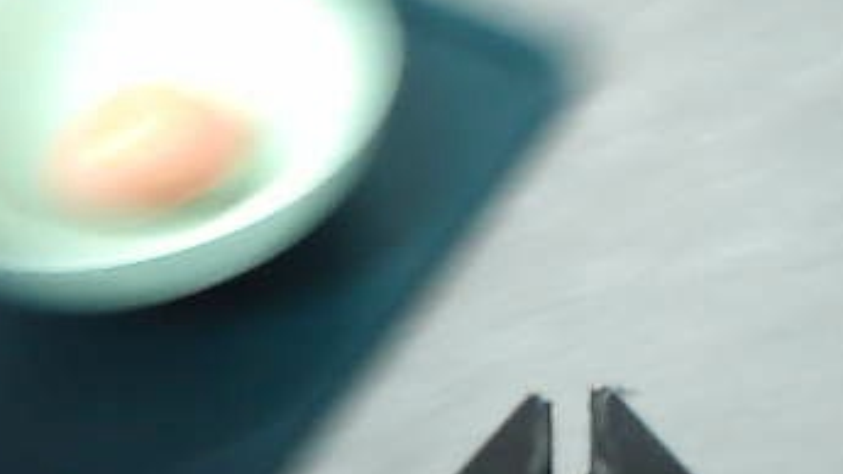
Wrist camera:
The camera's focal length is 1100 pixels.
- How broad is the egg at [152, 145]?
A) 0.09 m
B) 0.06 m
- B)
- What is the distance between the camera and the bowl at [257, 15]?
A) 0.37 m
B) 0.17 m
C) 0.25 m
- A)
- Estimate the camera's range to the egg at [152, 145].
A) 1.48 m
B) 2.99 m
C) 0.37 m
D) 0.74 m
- C)
